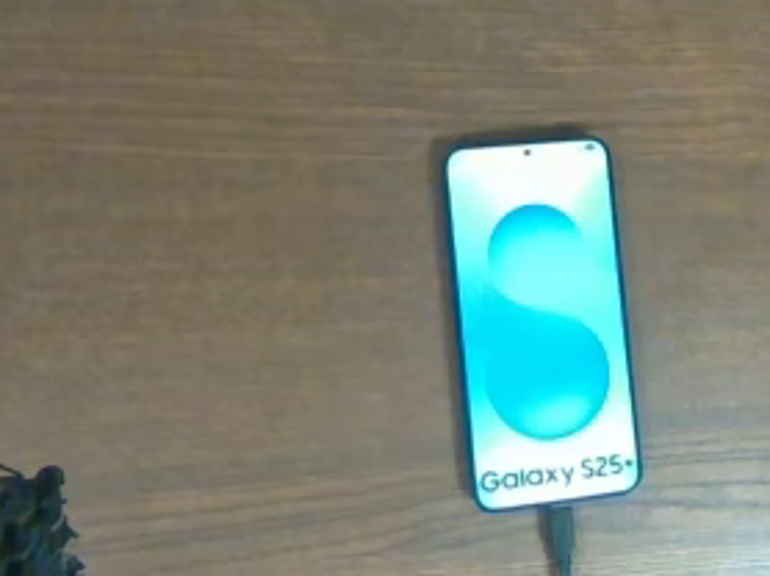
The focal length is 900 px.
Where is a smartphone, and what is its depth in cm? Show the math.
Pixel: (552, 422)
Edges: (524, 143), (559, 501)
Span in the image = sqrt((559 - 524)^2 + (501 - 143)^2) = 360 px
Actual span ≈ 15.7 cm
Distance = focal length * actual span / span in the image = 900 * 15.7 / 360 = 39.2 cm
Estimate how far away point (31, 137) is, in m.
0.37
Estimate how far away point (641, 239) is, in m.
0.41
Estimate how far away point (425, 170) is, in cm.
39.8
